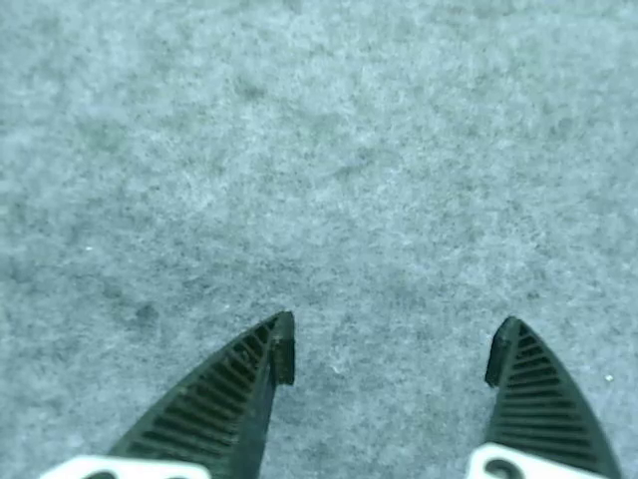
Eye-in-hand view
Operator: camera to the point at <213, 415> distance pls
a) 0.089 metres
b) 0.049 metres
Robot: a
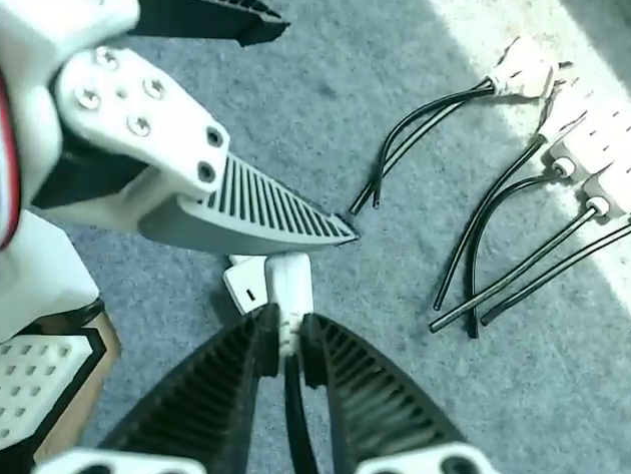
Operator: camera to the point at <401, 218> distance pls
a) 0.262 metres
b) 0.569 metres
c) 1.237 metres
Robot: a
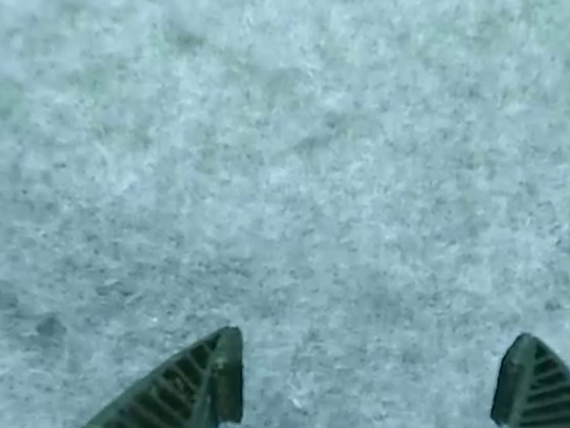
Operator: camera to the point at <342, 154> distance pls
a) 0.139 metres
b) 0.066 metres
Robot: a
